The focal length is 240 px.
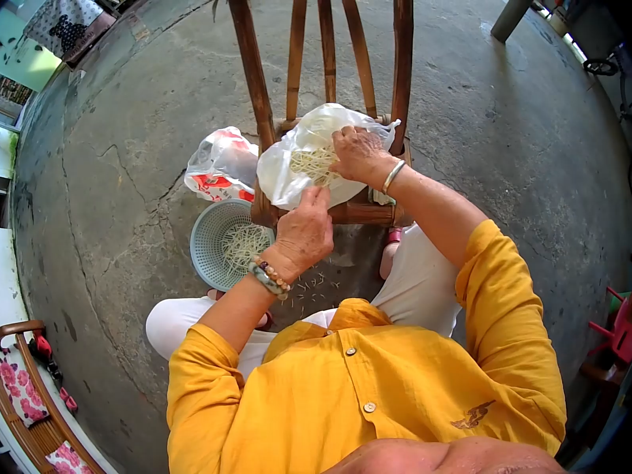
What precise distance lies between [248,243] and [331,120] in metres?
0.498

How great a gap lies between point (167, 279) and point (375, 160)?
0.849 m

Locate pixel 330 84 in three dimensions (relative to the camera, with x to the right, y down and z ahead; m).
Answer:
(0.036, -0.322, 0.441)

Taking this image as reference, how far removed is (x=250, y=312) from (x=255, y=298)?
2.0cm

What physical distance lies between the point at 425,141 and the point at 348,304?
0.650 m

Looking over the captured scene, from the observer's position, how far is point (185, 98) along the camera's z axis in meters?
0.843

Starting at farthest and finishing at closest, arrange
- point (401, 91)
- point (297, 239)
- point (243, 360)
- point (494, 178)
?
point (494, 178) → point (243, 360) → point (401, 91) → point (297, 239)

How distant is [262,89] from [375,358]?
0.475 meters

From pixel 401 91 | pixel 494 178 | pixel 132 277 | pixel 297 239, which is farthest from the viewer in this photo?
pixel 132 277

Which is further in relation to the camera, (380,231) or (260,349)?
(380,231)

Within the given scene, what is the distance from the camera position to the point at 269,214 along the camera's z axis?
516 mm

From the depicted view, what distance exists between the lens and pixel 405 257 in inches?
16.01

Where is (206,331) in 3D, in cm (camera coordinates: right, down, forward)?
(-13.7, 12.0, 26.8)

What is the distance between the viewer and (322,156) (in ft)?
1.514

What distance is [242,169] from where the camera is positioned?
72.1cm

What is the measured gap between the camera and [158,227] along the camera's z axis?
82.1 cm

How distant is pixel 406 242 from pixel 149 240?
3.041 ft

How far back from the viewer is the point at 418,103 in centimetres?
76.0

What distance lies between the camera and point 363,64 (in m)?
0.396

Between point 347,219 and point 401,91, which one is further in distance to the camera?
point 347,219

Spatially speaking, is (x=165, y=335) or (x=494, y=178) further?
(x=494, y=178)

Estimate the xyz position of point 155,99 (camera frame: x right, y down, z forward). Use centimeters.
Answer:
(-77.8, -67.8, 85.7)

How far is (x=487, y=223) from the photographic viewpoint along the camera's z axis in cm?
24.4
